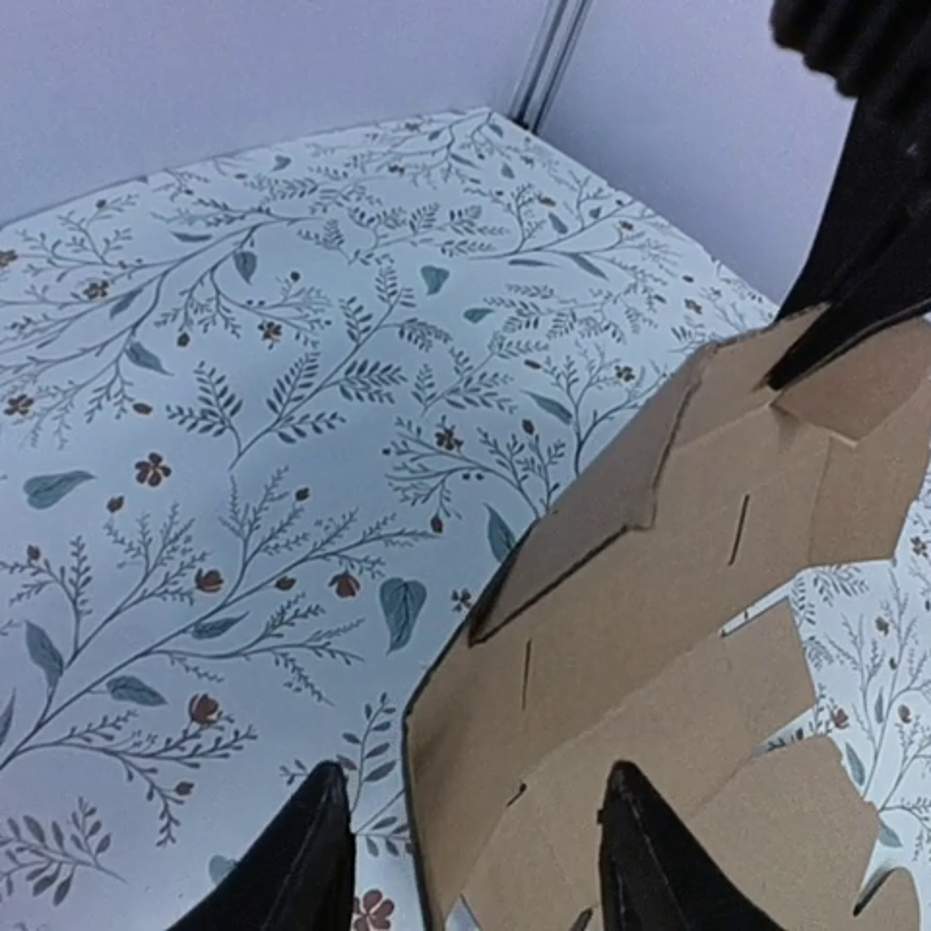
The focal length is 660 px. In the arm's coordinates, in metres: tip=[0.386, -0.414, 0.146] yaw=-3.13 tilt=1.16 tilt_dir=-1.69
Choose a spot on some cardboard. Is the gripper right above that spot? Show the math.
Cardboard: pixel (668, 683)
Going straight down, the gripper lands at: (356, 865)
Error right in the picture ≈ 0.128 m
Error up in the picture ≈ 0.082 m
Picture right, in the arm's axes = (cos(yaw), sin(yaw)) = (cos(-3.13), sin(-3.13)) = (-1.000, -0.012)
Picture up, in the arm's axes = (-sin(yaw), cos(yaw)) = (0.012, -1.000)
Move = error right × picture right + error up × picture up = 0.128 × (-1.000, -0.012) + 0.082 × (0.012, -1.000) = (-0.127, -0.084) m
Target = tip + move = (0.386, -0.414) + (-0.127, -0.084) = (0.259, -0.498) m
Length of the move = √((-0.127)² + (-0.084)²) = 0.152 m
Lined up (within 0.02 m)? 0.152 ≥ 0.02, so no
